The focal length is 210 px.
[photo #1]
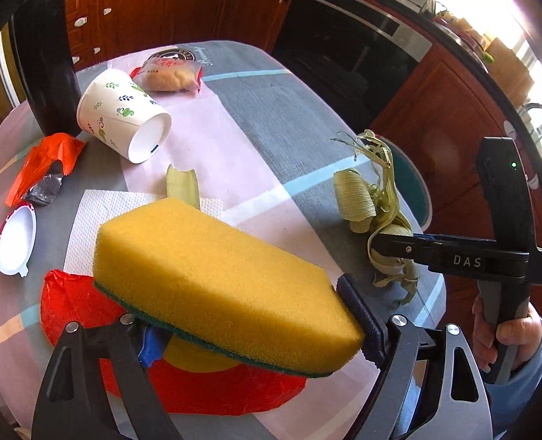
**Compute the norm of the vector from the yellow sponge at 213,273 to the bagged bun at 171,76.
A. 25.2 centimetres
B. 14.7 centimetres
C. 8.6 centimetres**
A

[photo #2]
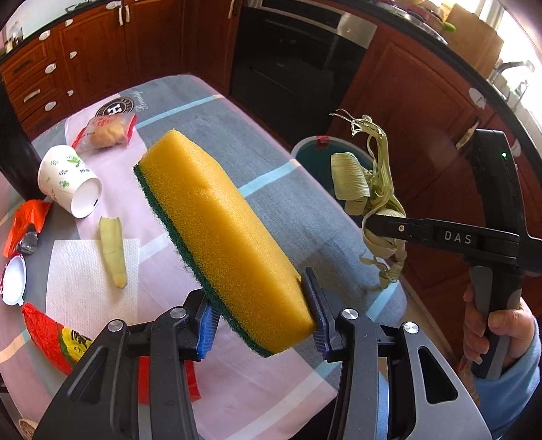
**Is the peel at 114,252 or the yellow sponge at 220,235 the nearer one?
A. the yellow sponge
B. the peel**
A

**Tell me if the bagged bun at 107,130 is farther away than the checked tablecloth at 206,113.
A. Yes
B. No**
B

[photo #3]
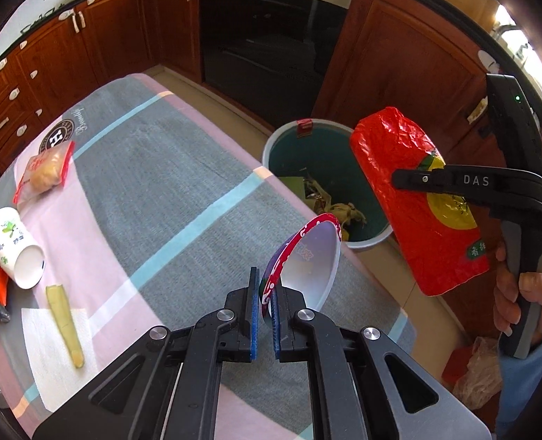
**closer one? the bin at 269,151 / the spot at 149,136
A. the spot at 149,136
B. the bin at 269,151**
A

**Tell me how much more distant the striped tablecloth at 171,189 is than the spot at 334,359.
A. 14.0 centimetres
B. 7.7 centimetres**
A

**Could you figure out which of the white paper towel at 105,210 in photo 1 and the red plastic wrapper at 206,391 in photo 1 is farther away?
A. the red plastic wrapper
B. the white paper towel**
B

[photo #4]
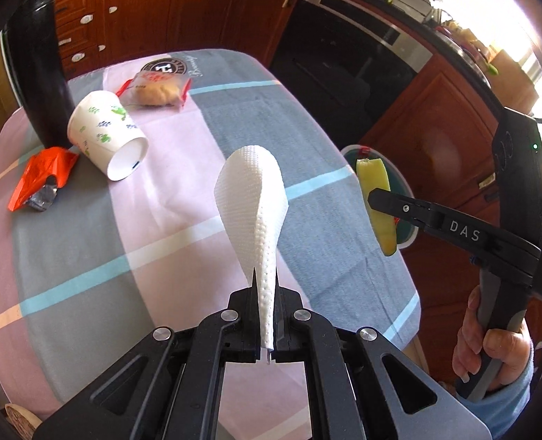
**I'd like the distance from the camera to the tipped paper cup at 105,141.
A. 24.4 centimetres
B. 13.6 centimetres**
B

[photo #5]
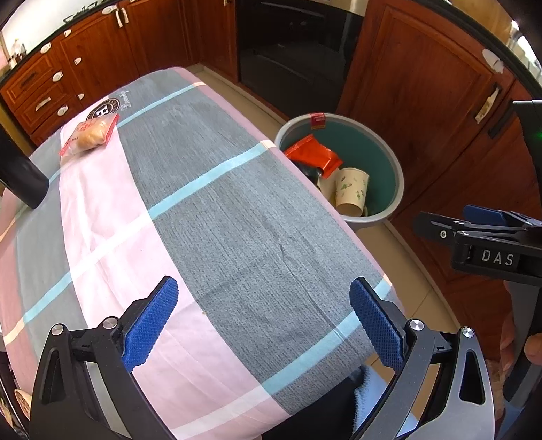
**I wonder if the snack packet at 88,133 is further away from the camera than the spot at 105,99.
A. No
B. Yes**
A

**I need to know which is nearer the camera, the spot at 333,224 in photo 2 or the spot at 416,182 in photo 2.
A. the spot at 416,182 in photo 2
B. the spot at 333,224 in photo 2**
B

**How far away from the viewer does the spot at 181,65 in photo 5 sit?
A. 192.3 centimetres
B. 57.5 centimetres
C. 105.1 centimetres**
C

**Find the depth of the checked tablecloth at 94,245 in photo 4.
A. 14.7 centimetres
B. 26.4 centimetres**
A

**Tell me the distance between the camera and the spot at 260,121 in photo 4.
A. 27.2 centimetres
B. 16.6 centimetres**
A

